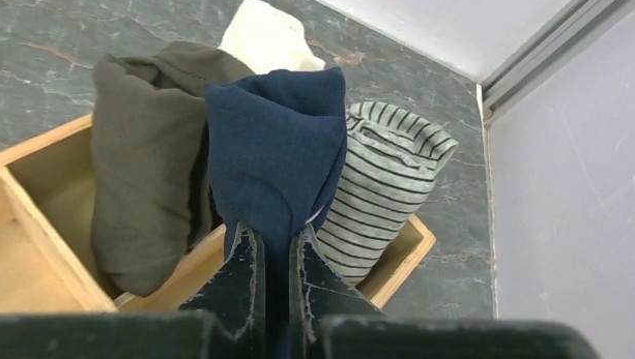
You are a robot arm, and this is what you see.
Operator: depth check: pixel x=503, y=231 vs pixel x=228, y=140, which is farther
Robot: Pixel x=503, y=231.
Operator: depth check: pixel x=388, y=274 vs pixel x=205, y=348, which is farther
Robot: Pixel x=388, y=274.
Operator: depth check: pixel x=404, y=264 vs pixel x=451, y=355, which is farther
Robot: Pixel x=404, y=264.
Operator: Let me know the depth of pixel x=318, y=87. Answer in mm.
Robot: 143 millimetres.
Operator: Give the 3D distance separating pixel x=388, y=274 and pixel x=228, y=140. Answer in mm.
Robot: 136 millimetres.
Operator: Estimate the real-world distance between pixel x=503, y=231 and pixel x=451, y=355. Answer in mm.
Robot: 384 millimetres.
